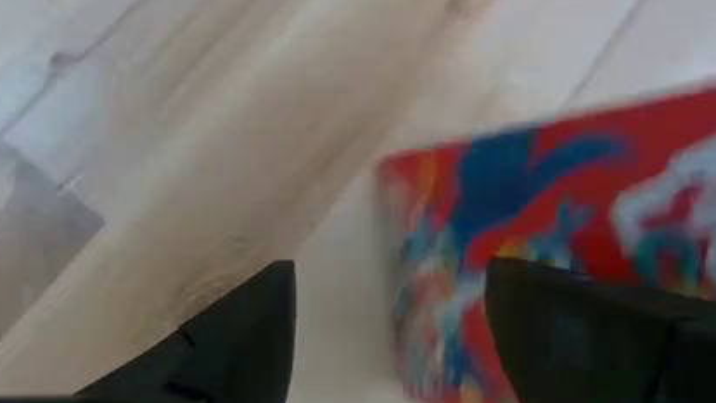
Is the distance from the camera to pixel (613, 28) greater than the distance to pixel (308, 275)? Write 1 for yes and 0 for no.
=> 1
Tell me whether pixel (372, 168) is closer to the camera than pixel (149, 94). Write 1 for yes and 0 for no.
=> 0
Which sits further from the lens, pixel (52, 73) or pixel (324, 165)? Use a full sentence.
=> Between pixel (52, 73) and pixel (324, 165), the one that lies farther from the camera is pixel (324, 165).
I'd like the distance from the camera to pixel (645, 331). Use a full sentence.
=> The depth of pixel (645, 331) is 6.7 cm.
What's the straight distance from pixel (645, 331) over to pixel (372, 168)? Use a full sentence.
=> The distance separating pixel (645, 331) and pixel (372, 168) is roughly 11.0 cm.
Find the real distance, not the image one, between pixel (52, 73) and pixel (324, 165). Use a full sentence.
=> Pixel (52, 73) and pixel (324, 165) sit about 7.5 cm from each other.
